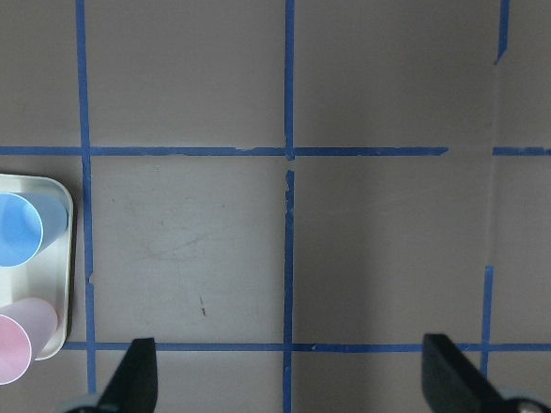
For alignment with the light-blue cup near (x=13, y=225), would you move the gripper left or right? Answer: Left
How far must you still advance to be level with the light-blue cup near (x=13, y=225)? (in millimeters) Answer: 333mm
